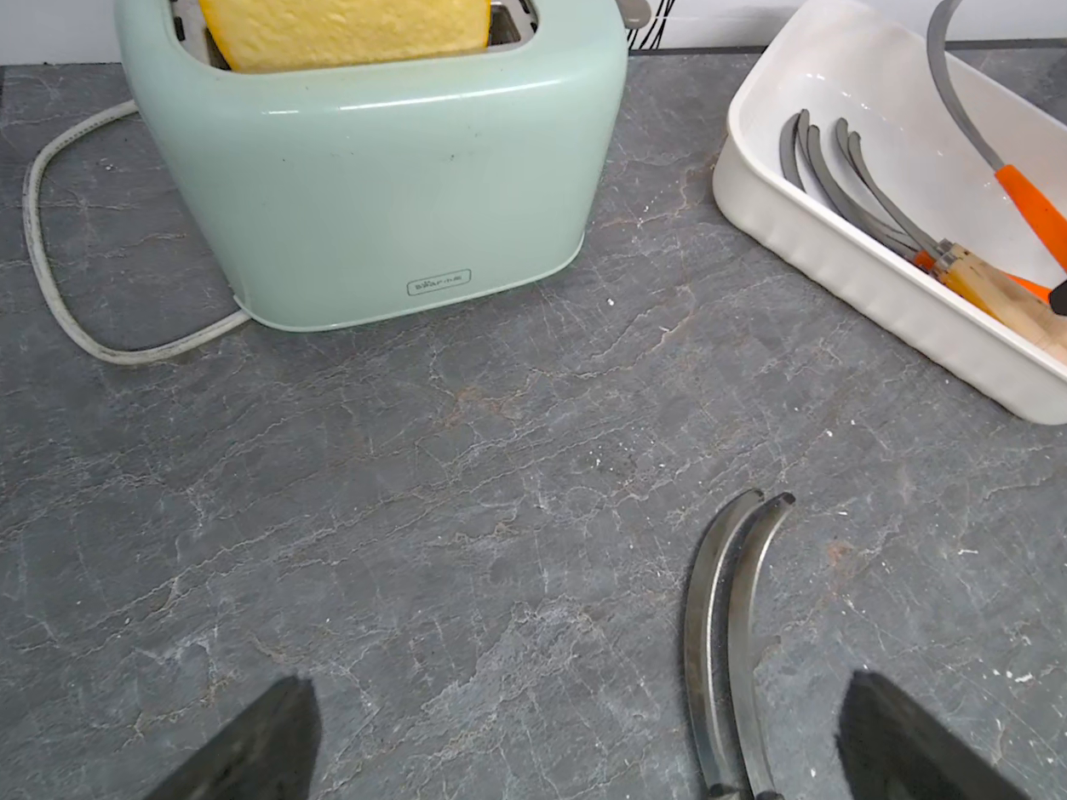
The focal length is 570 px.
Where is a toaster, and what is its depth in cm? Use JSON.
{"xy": [387, 188], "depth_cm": 26.8}
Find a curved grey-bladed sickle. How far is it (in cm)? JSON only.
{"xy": [705, 610], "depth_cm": 33.0}
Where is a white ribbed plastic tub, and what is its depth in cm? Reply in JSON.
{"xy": [841, 64], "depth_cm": 53.5}
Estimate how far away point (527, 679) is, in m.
0.30
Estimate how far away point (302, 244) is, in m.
0.28
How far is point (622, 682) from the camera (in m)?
0.31
